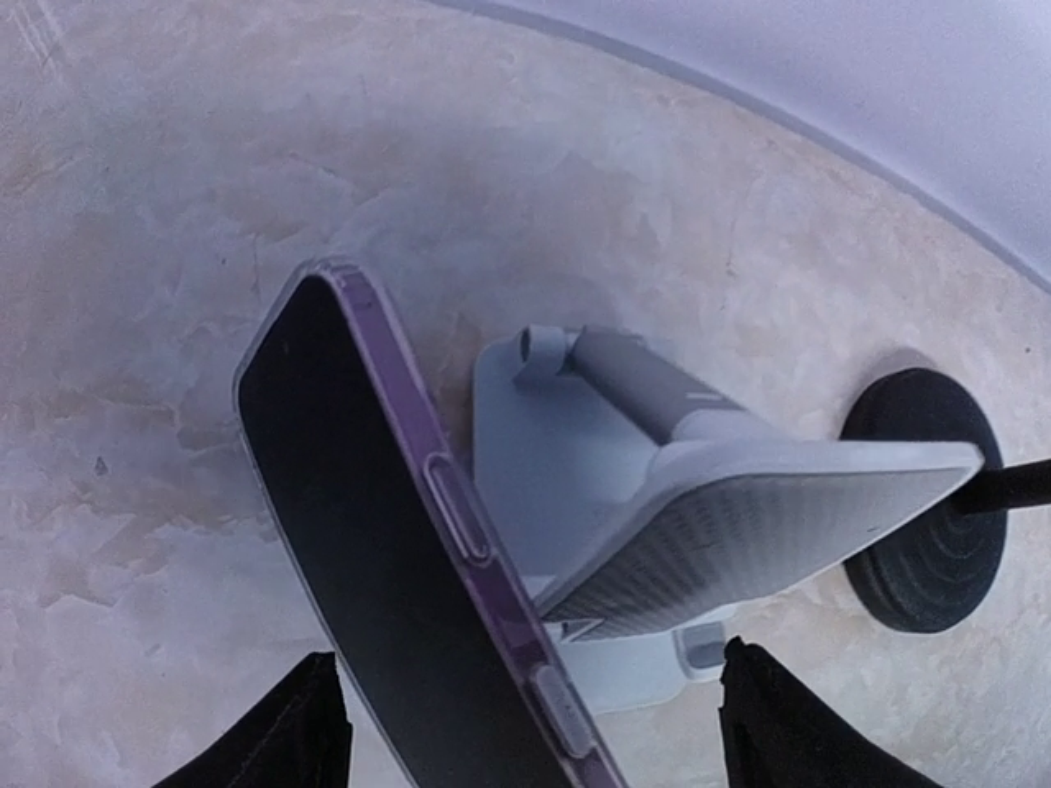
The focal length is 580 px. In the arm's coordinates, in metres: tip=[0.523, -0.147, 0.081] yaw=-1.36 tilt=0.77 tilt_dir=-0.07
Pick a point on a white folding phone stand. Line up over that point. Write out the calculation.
White folding phone stand: at (651, 508)
Where the gripper would land: (534, 682)
Error right in the image ≈ 0.003 m
Error up in the image ≈ 0.028 m
Image right, in the arm's axes = (cos(yaw), sin(yaw)) = (cos(-1.36), sin(-1.36)) = (0.209, -0.978)
Image up, in the arm's axes = (-sin(yaw), cos(yaw)) = (0.978, 0.209)
Move = error right × image right + error up × image up = 0.003 × (0.209, -0.978) + 0.028 × (0.978, 0.209) = (0.028, 0.003) m
New position = tip + move = (0.523, -0.147) + (0.028, 0.003) = (0.551, -0.144) m
Length of the move = √(0.028² + 0.003²) = 0.028 m
Lined up to begin with (within 0.02 m)? 0.028 ≥ 0.02, so no
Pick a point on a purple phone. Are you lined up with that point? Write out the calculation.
Purple phone: at (424, 608)
Where the gripper would land: (534, 682)
Error right in the image ≈ -0.019 m
Error up in the image ≈ 0.013 m
Image right, in the arm's axes = (cos(yaw), sin(yaw)) = (cos(-1.36), sin(-1.36)) = (0.209, -0.978)
Image up, in the arm's axes = (-sin(yaw), cos(yaw)) = (0.978, 0.209)
Move = error right × image right + error up × image up = -0.019 × (0.209, -0.978) + 0.013 × (0.978, 0.209) = (0.009, 0.021) m
New position = tip + move = (0.523, -0.147) + (0.009, 0.021) = (0.532, -0.126) m
Length of the move = √(0.009² + 0.021²) = 0.023 m
Lined up (within 0.02 m)? 0.023 ≥ 0.02, so no
